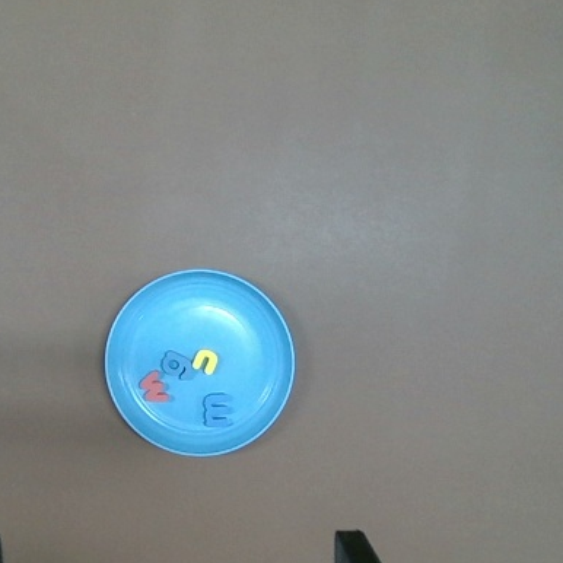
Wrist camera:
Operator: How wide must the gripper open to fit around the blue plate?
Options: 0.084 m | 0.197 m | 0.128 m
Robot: 0.197 m
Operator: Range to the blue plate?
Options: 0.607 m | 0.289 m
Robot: 0.607 m
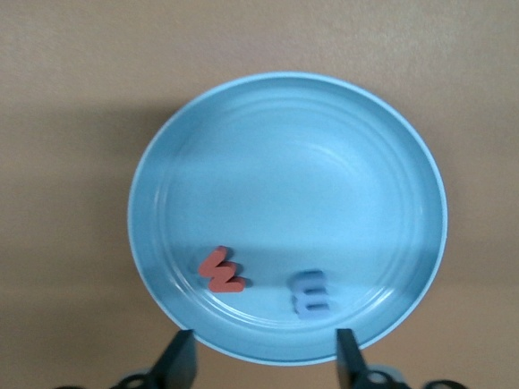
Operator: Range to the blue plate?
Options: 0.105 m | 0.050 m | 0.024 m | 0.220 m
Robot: 0.220 m
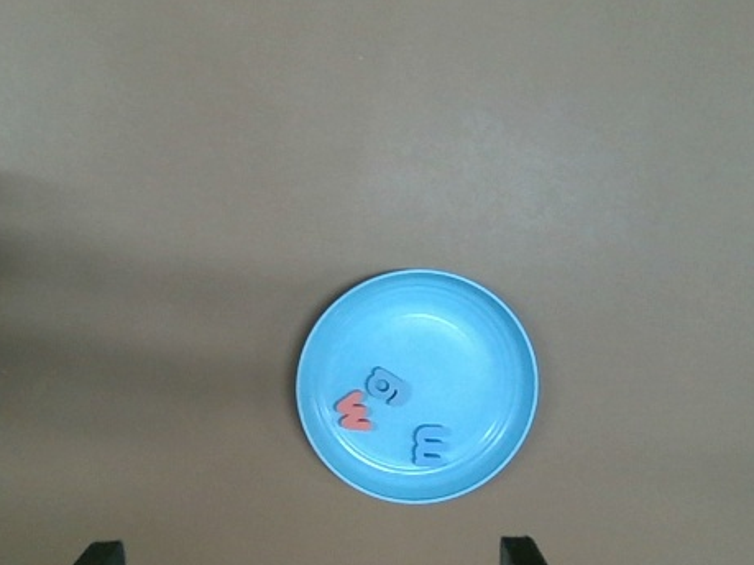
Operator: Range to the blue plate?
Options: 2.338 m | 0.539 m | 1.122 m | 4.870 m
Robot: 0.539 m
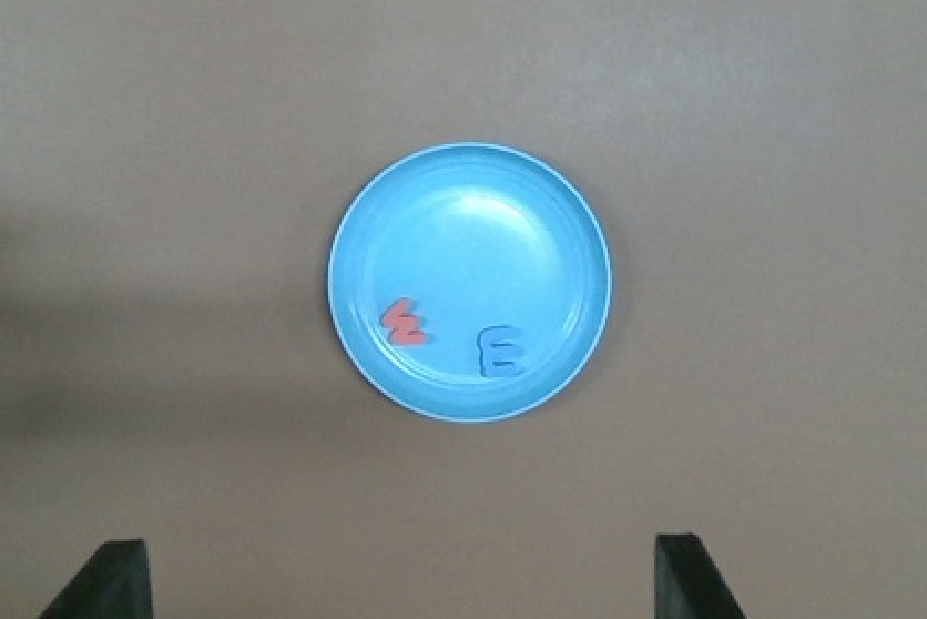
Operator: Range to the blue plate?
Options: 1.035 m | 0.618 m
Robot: 0.618 m
